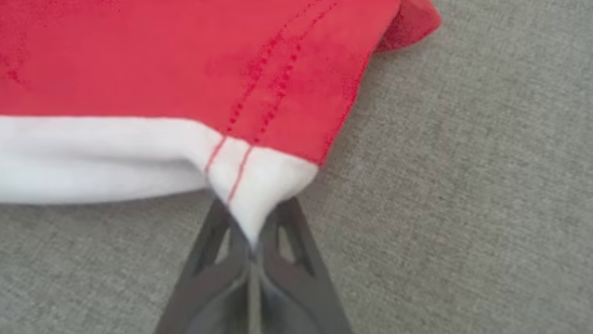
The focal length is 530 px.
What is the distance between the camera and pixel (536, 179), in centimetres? 13 centimetres
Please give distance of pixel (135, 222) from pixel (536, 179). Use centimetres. 10 centimetres
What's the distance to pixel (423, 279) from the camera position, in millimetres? 118 millimetres
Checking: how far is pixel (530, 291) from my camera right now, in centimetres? 12 centimetres
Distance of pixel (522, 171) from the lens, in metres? 0.13 metres
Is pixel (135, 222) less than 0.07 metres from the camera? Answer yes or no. no
